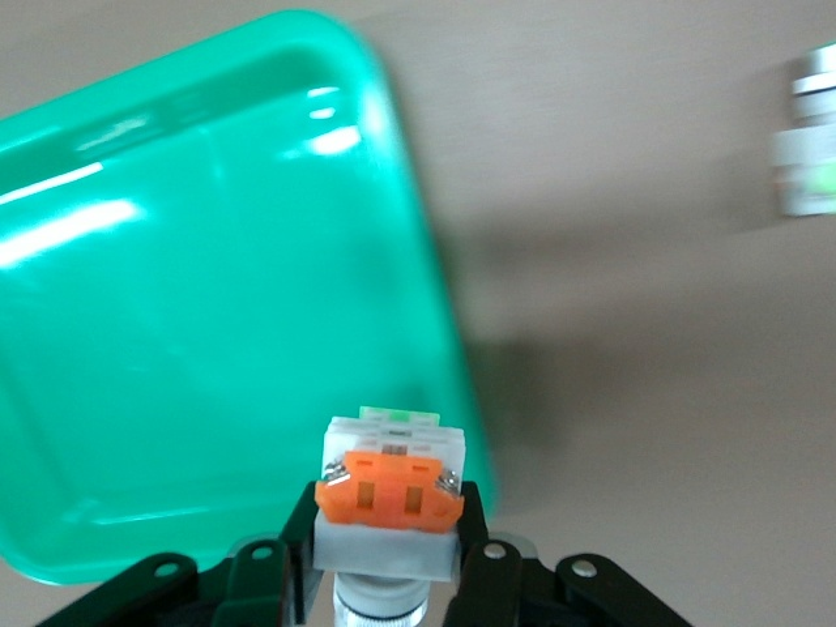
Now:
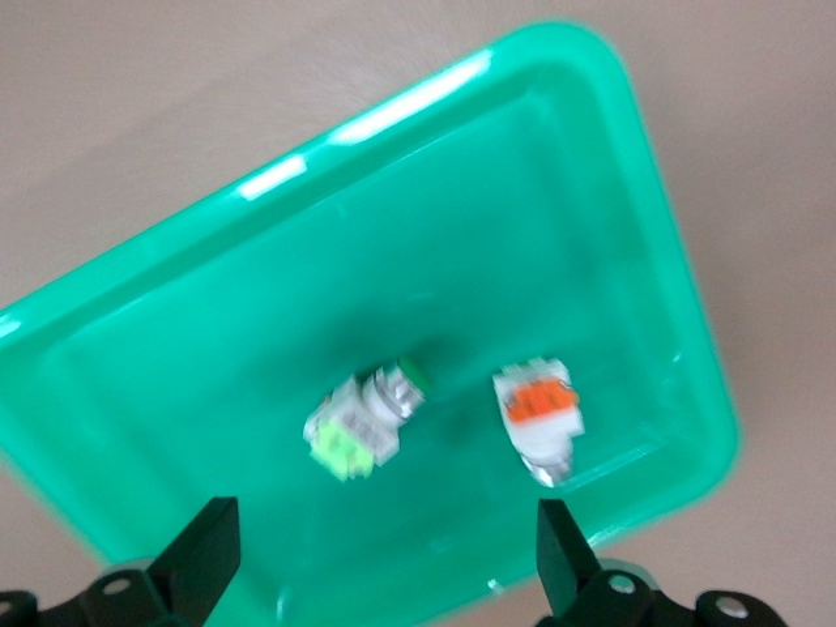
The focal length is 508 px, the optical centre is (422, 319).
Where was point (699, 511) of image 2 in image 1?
hidden
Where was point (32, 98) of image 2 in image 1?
out of view
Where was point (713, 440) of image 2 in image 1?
hidden
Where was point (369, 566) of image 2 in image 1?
[155, 503]
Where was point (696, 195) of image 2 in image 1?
[492, 221]
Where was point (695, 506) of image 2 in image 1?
hidden
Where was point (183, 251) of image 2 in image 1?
out of view
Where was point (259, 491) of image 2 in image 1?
[71, 403]
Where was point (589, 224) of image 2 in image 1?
[374, 226]
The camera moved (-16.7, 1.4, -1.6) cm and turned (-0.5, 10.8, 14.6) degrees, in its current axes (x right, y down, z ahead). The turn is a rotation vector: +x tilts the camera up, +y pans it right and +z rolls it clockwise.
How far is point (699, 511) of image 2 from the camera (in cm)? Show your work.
Same point in image 1: hidden, so can't triangulate
Depth: about 32.5 cm
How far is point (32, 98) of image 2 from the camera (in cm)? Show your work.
Same point in image 1: out of view, so can't triangulate
Depth: about 22.1 cm
